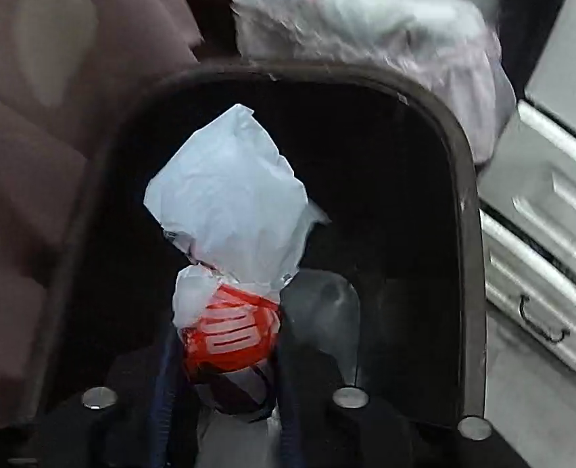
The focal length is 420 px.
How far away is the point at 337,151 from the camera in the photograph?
29.5 cm

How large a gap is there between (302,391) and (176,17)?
30.9 centimetres

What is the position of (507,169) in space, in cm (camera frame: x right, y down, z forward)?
(26.6, -7.3, 44.6)

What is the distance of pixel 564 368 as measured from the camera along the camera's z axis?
638mm

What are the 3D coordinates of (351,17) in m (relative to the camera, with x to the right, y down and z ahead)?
(0.074, -0.228, 0.398)

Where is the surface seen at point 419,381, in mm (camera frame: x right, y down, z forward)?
(80, 87, 227)

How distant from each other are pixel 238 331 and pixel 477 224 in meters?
0.145

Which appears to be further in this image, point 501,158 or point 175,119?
point 501,158

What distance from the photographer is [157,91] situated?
23.9cm

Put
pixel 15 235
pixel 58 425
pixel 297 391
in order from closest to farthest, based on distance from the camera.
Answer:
pixel 58 425, pixel 297 391, pixel 15 235

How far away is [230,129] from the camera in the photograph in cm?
11.4

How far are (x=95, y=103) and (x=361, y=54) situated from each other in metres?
0.314

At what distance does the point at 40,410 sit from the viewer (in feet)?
0.525

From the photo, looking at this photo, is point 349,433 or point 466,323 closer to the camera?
point 349,433

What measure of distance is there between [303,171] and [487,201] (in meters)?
0.317

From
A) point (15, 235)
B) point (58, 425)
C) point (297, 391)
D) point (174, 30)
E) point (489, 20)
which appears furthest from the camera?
point (489, 20)

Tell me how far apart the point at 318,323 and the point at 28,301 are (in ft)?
1.123

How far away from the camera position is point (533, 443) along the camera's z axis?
0.592 meters

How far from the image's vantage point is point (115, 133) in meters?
0.225

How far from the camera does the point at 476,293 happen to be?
17.9cm

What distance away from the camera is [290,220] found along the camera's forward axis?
112mm

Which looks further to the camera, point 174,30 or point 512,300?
point 512,300

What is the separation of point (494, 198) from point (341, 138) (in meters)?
0.318
